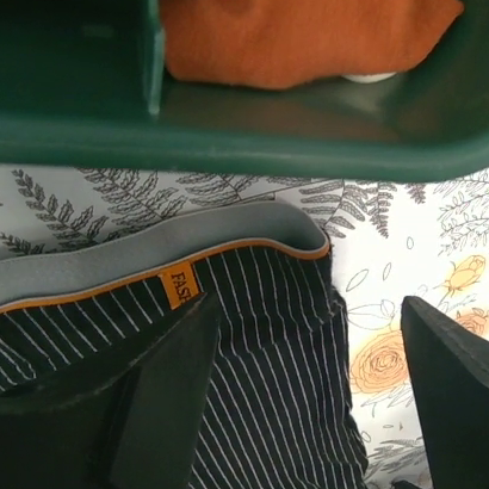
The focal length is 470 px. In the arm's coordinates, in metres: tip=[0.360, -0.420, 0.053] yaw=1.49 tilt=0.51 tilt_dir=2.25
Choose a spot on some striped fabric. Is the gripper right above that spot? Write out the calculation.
Striped fabric: pixel (280, 458)
Going straight down, the gripper lands at: (285, 268)
Offset right in the picture: about -0.004 m
Offset up in the picture: about -0.112 m
Picture right, in the arm's axes = (cos(yaw), sin(yaw)) = (cos(1.49), sin(1.49)) = (0.081, 0.997)
Picture up, in the arm's axes = (-sin(yaw), cos(yaw)) = (-0.997, 0.081)
Move = offset right * picture right + offset up * picture up = -0.004 * (0.081, 0.997) + (-0.112) * (-0.997, 0.081) = (0.111, -0.013) m
Goal = tip + move = (0.360, -0.420) + (0.111, -0.013) = (0.471, -0.433) m
Length of the move = sqrt(0.111^2 + (-0.013)^2) = 0.112 m
Lined up (within 0.02 m)? 0.112 >= 0.02, so no
